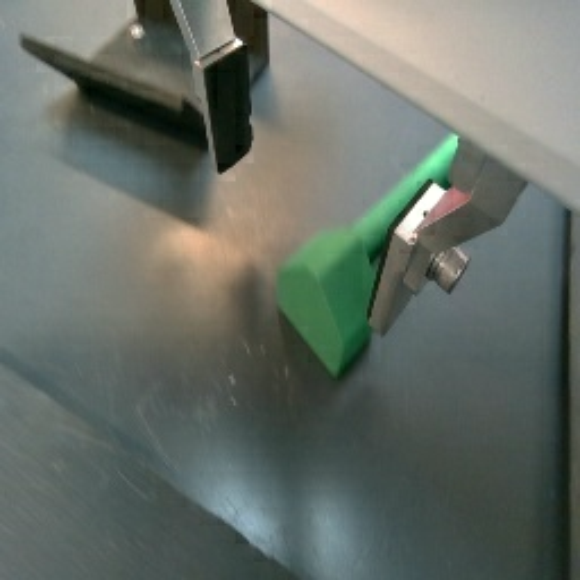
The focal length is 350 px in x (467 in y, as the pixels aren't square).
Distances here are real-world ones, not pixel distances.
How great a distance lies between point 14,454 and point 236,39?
0.466 feet

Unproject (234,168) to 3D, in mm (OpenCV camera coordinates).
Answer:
(-30, -56, 218)

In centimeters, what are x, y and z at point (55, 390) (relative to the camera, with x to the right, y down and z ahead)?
(-10.0, 3.3, 15.4)

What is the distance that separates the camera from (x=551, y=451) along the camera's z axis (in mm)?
142

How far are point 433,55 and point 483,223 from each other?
39mm

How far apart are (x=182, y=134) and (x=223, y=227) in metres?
0.071

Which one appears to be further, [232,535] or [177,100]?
[177,100]

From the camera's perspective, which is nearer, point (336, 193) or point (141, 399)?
point (141, 399)

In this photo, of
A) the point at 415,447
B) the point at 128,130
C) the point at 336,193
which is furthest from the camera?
the point at 128,130

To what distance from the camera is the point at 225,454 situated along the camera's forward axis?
0.467 ft

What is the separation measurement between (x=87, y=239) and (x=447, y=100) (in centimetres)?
18.9

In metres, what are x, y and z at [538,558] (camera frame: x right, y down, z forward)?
(0.091, 0.072, 0.126)

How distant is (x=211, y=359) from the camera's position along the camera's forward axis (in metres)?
0.161

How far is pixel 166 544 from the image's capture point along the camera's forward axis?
0.109 metres

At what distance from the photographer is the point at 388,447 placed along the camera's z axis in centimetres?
14.3

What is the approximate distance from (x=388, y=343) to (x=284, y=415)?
0.055 m

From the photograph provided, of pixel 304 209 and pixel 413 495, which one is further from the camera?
pixel 304 209

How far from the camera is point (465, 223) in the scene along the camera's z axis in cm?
9.3

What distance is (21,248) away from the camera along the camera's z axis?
0.190 metres

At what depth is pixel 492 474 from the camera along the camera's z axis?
13.8cm

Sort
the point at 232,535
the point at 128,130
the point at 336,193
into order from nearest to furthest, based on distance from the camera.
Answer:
the point at 232,535 → the point at 336,193 → the point at 128,130

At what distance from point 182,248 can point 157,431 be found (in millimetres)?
75

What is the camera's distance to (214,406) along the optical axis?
0.151m
